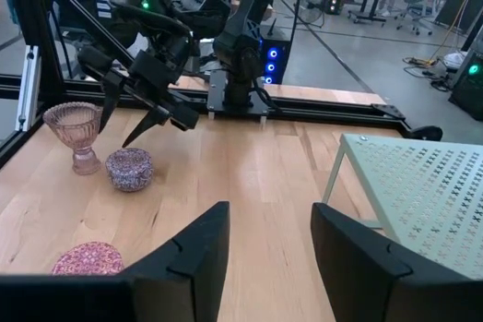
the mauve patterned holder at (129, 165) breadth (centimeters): 6
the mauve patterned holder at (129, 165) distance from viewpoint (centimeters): 41
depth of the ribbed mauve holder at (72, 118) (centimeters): 41
